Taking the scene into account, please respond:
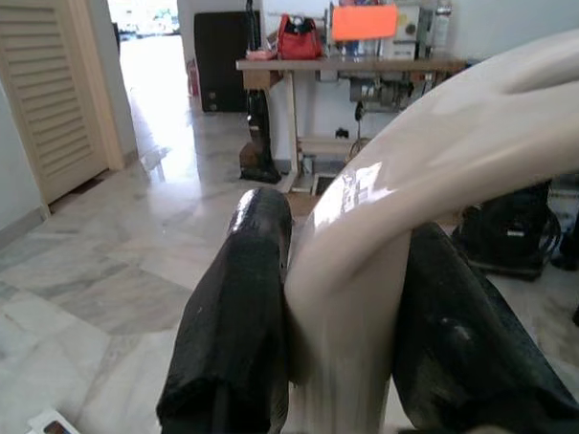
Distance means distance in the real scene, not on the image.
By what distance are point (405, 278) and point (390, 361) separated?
0.016m

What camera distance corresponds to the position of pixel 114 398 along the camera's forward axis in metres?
0.994

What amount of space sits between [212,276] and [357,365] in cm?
2.9

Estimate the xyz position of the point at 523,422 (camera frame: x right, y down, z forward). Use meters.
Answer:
(0.038, 0.034, 0.064)

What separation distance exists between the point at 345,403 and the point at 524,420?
2.9 cm

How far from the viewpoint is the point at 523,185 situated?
6.4 cm

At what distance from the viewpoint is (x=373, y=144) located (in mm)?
63

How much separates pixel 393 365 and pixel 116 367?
1.196 metres

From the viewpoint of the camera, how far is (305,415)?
0.244ft

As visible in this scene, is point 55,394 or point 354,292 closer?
point 354,292

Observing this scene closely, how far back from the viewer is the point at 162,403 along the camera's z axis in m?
0.062

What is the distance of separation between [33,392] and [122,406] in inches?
10.12

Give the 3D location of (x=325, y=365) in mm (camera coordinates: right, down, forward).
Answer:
(6, 26, 67)

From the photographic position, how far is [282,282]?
0.065m

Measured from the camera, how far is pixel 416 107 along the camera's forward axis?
6.7 centimetres

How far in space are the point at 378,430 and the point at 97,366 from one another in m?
1.207

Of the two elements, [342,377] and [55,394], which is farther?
[55,394]

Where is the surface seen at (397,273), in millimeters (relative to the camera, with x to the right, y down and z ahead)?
(17, 9, 61)

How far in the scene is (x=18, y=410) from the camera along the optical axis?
3.177 feet

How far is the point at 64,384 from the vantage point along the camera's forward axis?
1032mm

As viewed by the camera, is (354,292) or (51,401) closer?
(354,292)
